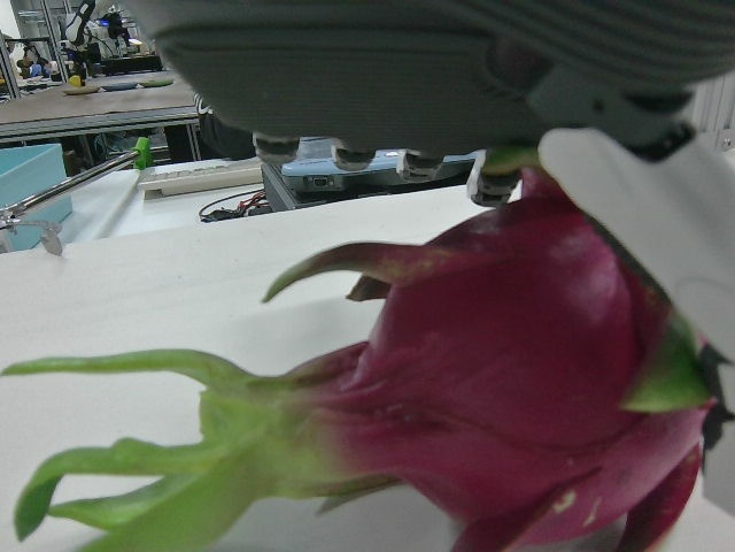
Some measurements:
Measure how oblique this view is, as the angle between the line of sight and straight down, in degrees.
64°.
